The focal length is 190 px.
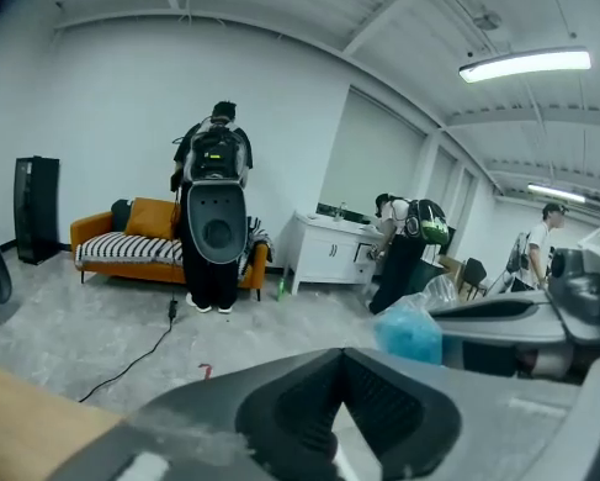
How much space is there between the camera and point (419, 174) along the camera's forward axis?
2.298 metres

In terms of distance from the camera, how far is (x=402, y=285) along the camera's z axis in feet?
4.842

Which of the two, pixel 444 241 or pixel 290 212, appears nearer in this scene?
pixel 444 241

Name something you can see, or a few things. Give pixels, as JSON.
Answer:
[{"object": "trash", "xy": [408, 332]}]

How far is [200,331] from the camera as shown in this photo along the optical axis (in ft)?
3.594

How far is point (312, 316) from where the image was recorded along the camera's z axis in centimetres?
147.4

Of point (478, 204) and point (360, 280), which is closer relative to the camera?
point (360, 280)

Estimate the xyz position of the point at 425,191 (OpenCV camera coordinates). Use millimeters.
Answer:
(1851, -777, 2364)

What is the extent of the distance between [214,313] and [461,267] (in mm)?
3237

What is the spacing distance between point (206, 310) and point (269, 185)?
50.36 inches

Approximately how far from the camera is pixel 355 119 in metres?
1.961

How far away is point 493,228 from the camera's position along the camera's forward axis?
2841mm

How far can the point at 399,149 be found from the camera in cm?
220.8

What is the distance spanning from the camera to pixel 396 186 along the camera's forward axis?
7.747ft

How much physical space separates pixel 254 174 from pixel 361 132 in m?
1.363

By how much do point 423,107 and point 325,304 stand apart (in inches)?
105.09

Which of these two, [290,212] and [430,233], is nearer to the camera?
[430,233]

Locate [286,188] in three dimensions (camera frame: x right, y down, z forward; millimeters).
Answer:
(-148, -547, 1944)
